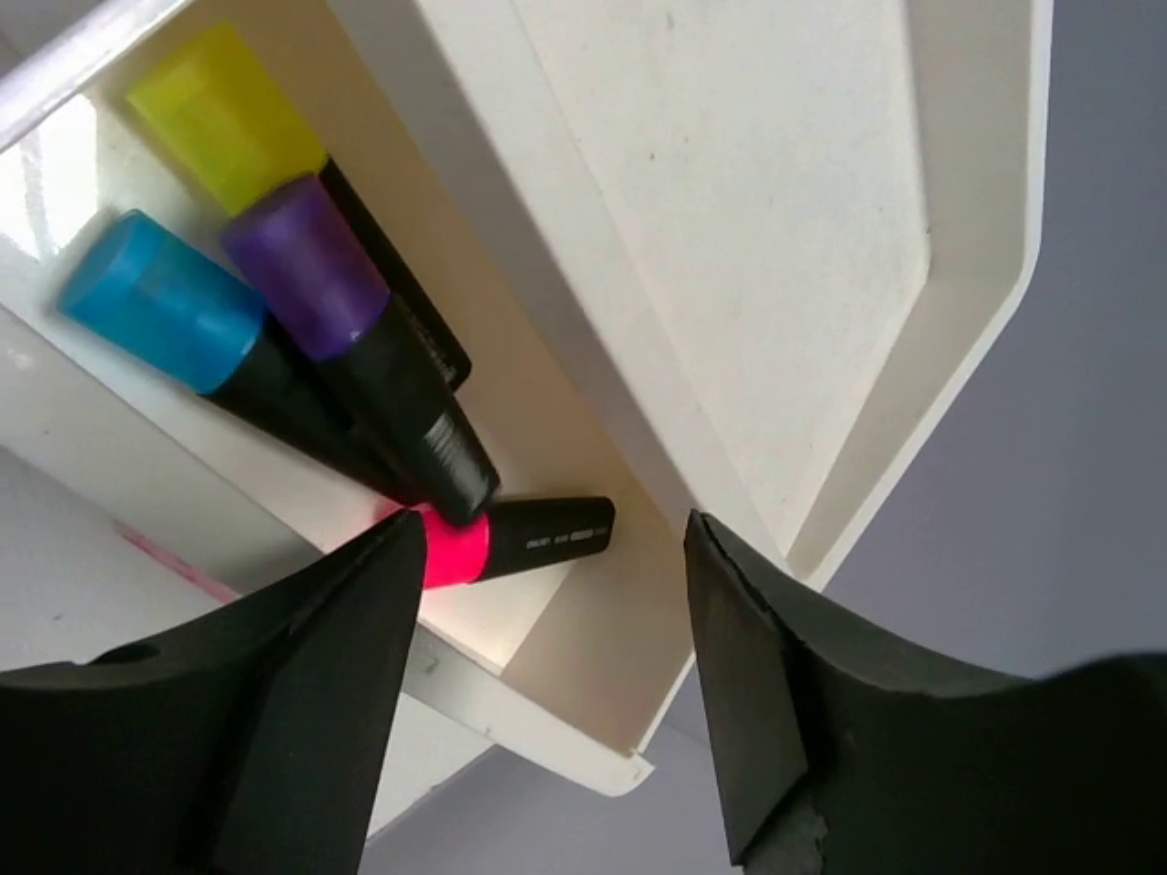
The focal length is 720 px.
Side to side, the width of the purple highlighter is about 2.4 centimetres.
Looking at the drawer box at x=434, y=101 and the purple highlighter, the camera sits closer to the drawer box.
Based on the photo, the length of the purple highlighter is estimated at 10.2 centimetres.
